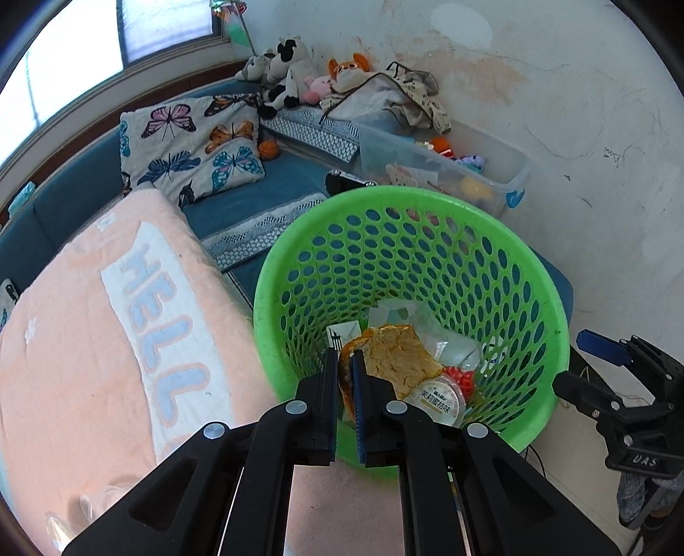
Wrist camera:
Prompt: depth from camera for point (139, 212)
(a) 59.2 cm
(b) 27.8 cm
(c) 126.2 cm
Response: (b)

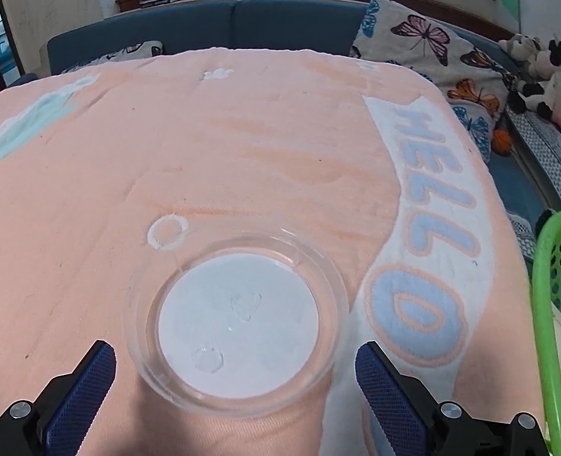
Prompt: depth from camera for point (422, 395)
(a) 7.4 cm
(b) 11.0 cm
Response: (a)

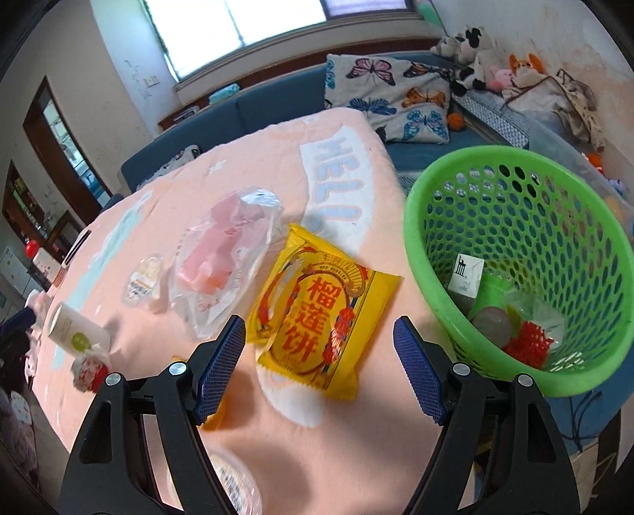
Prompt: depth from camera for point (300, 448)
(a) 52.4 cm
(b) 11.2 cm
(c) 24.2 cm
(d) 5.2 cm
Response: (b)

